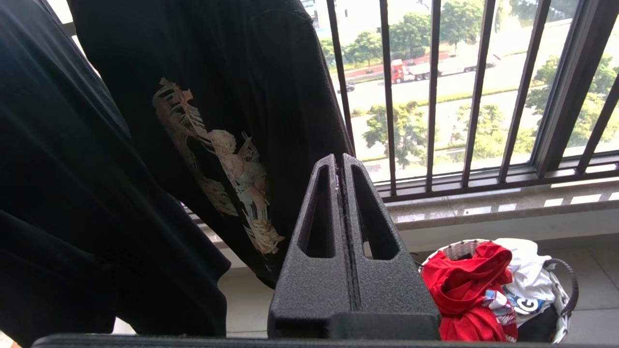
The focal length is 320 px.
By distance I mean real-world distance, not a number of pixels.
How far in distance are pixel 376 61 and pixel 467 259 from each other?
0.615 m

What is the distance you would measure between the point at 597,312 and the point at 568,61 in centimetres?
83.8

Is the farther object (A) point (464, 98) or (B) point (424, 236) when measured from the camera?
(B) point (424, 236)

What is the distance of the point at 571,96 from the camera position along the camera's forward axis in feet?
3.029

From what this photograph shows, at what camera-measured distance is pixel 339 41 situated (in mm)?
838

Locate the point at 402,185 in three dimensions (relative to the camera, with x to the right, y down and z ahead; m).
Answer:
(0.360, 0.039, 1.194)

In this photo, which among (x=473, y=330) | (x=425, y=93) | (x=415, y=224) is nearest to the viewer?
(x=473, y=330)

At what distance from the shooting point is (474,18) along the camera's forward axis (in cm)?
79.3

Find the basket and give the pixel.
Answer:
(564,290)

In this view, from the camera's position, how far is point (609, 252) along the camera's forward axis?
3.823 feet

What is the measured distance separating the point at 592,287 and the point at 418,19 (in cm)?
112.1

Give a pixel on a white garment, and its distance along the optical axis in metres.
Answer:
(524, 270), 0.843 metres

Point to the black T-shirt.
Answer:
(202, 121)

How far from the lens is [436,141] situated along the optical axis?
106.1 centimetres

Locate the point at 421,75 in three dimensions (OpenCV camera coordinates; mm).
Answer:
(328, -288, 900)

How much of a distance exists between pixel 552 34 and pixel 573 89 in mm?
198

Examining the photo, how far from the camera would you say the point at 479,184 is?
1.128 metres

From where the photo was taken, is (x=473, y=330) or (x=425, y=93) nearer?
(x=473, y=330)

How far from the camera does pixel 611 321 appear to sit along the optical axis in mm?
1021

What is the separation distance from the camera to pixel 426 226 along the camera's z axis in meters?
1.151
